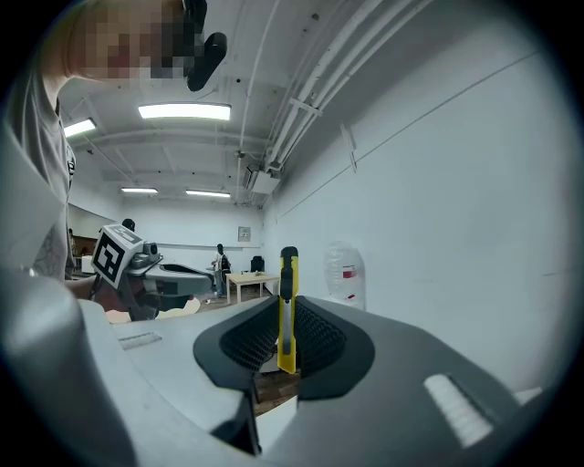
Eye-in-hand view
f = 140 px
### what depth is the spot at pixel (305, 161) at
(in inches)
86.2 in

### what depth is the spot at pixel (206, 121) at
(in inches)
72.7 in

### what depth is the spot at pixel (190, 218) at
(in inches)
163.5 in

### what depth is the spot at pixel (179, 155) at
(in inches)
96.6 in

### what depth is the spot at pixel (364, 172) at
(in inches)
43.9 in

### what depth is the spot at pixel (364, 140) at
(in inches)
42.5 in

